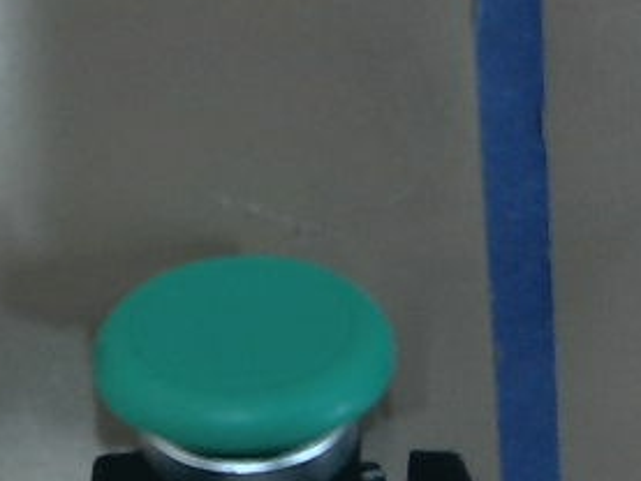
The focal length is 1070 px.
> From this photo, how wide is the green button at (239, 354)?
roughly 3.8 cm
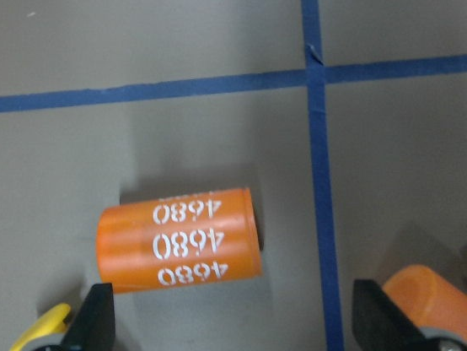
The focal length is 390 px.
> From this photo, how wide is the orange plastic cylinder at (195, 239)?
roughly 4.3 cm
